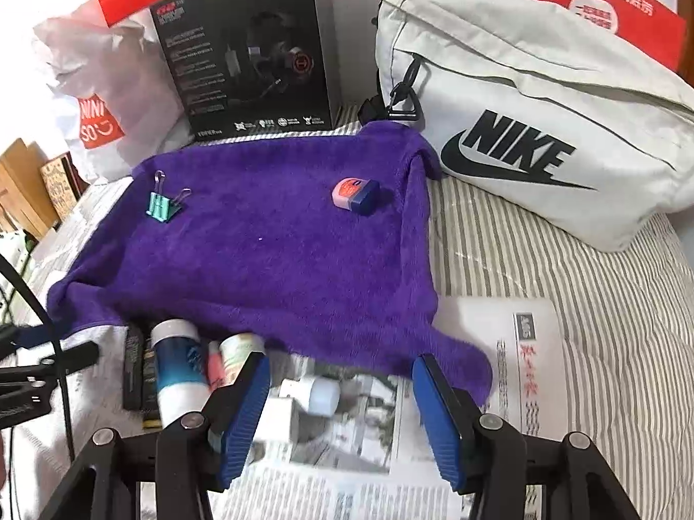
Operator: What width must the gripper clear to close on the small pink-and-blue sharpener?
[1] 11 centimeters [2] 7 centimeters [3] 18 centimeters [4] 4 centimeters
Robot: 4
Operator: I'd like to know which is nearer the camera: the teal binder clip or the white Nike bag.
[1] the teal binder clip [2] the white Nike bag
Robot: 2
Operator: Which is further into the scene, the blue-and-white bottle or the small pink-and-blue sharpener?
[1] the blue-and-white bottle [2] the small pink-and-blue sharpener
Robot: 2
Operator: For my depth test, please say which of the white cap and the black headset box is the farther object.
[1] the black headset box [2] the white cap
Robot: 1
